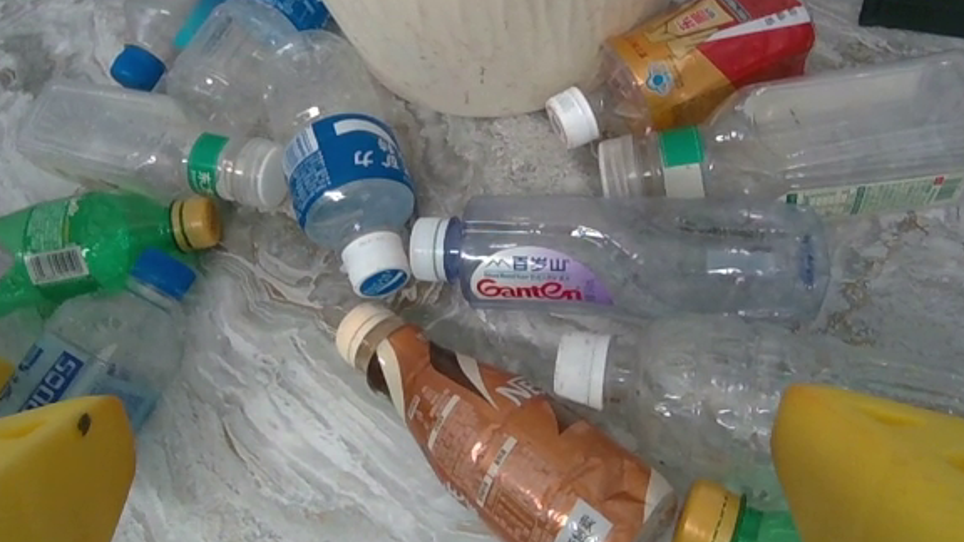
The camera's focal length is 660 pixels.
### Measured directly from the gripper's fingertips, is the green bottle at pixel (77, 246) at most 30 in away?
Yes

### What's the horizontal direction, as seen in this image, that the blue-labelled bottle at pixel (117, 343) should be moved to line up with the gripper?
Right

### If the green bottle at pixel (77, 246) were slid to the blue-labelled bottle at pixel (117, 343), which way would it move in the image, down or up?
Down

